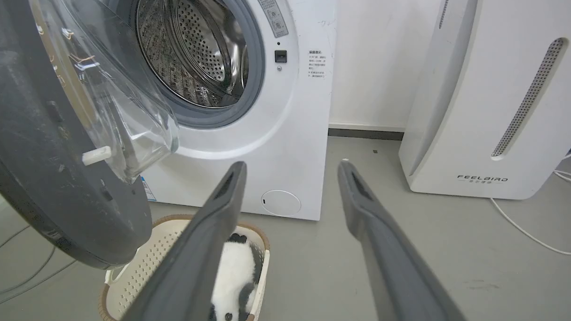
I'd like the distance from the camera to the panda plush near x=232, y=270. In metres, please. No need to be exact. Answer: 0.47 metres.
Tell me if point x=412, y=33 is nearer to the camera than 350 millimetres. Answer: No.
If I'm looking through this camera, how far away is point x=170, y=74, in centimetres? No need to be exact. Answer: 54 centimetres.
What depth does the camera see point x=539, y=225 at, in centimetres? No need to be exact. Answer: 65 centimetres.
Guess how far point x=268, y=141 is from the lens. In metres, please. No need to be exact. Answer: 0.53 metres.
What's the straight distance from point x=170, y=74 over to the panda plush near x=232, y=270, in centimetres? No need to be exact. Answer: 46 centimetres.
